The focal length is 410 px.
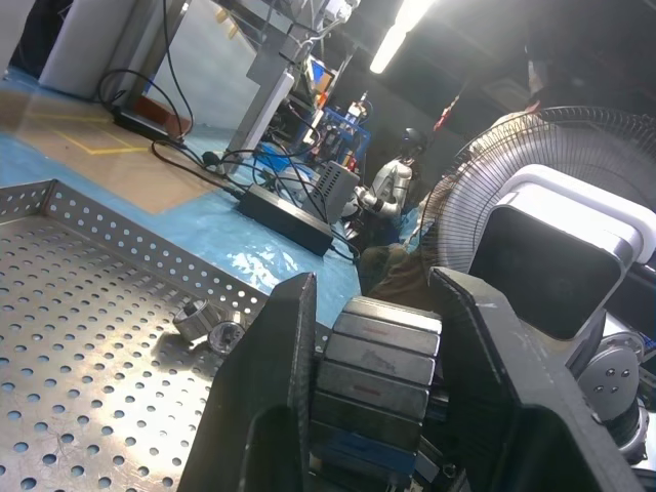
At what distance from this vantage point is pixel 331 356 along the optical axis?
0.083 m

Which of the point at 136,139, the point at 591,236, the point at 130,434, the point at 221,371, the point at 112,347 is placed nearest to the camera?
the point at 221,371

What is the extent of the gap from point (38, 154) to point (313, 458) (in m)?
0.570

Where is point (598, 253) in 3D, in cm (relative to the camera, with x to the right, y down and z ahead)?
(7.5, 0.2, 11.0)

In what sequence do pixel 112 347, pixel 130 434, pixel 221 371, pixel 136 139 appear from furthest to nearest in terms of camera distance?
pixel 136 139, pixel 112 347, pixel 130 434, pixel 221 371

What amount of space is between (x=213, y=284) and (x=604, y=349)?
1.066 feet

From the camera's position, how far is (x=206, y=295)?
0.401 m

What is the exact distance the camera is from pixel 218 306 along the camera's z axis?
40.1 cm

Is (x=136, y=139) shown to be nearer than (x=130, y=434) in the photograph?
No

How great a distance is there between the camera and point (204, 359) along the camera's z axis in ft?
1.065

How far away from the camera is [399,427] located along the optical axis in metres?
0.075

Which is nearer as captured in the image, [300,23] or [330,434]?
[330,434]

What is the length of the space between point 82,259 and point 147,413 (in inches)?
6.84

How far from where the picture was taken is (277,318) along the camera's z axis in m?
0.077

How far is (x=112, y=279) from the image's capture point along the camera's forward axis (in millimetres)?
351

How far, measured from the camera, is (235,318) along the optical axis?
1.264 ft

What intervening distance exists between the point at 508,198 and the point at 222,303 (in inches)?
12.91

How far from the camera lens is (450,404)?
79 millimetres

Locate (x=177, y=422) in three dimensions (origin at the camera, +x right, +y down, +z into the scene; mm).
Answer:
(-94, 112, 254)

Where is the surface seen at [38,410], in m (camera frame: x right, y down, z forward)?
(-0.153, 0.087, 0.211)

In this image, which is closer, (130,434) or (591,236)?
(591,236)

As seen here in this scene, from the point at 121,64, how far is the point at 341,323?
1.009 metres

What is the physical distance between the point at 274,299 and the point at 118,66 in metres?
1.007
